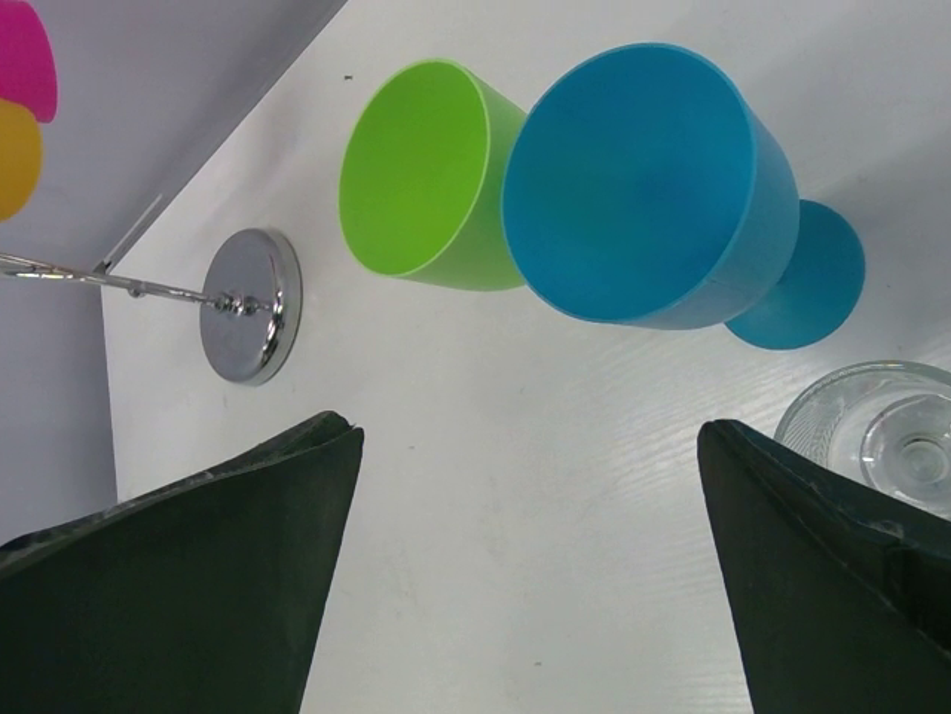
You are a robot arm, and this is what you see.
If a perception system reported the blue cup near (x=661, y=229)'s side relative to the gripper in the camera view without error, which side would it report, left or right?
right
From the viewpoint of someone standing in front of the camera but facing toward the lens, on which side, right or left, does the green cup near (x=439, y=125) sit relative to the blue cup near (x=661, y=229)?
right
